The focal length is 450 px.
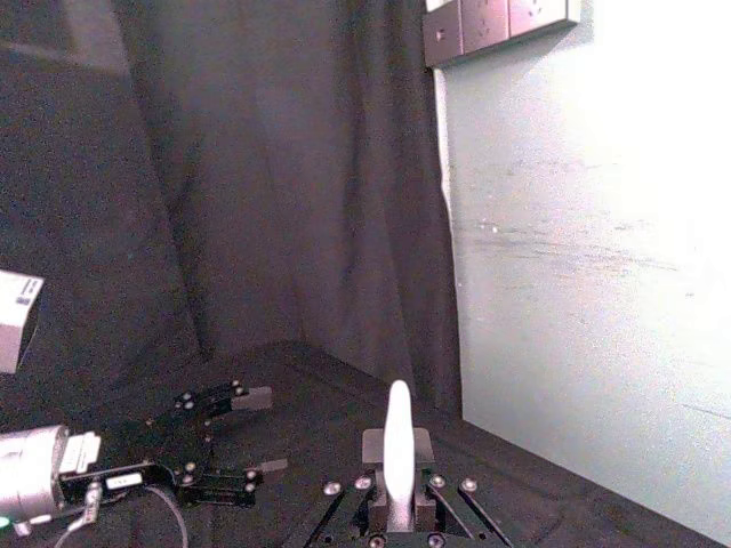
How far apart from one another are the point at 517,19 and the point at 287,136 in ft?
1.34

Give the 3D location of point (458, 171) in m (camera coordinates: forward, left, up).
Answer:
(0.857, -0.179, 0.197)

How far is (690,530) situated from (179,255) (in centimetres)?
73.7

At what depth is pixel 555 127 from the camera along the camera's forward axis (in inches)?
27.12

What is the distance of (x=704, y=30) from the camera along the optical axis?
525mm

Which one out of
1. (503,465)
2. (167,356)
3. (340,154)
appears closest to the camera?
(503,465)

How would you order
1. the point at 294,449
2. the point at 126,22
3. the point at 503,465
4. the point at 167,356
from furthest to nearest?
the point at 167,356 → the point at 126,22 → the point at 294,449 → the point at 503,465

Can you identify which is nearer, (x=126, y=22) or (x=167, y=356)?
(x=126, y=22)

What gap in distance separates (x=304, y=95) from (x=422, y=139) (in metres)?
0.23

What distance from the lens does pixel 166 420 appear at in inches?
14.01

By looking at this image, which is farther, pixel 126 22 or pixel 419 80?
pixel 419 80

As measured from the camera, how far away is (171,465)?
321 millimetres

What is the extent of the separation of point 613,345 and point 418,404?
0.34 metres

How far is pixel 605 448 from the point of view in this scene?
0.73 metres

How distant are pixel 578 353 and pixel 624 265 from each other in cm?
16.9

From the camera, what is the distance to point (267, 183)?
798 millimetres

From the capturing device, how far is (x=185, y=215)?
0.75 m

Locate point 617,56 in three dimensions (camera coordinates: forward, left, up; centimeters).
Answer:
(60.0, -34.0, 29.5)

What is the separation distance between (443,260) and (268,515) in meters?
0.57

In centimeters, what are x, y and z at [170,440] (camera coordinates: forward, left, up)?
(33.9, 14.7, -12.6)

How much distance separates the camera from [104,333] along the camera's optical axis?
71.4cm

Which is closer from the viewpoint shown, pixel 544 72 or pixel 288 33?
pixel 544 72

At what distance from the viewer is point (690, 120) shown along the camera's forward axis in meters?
0.55
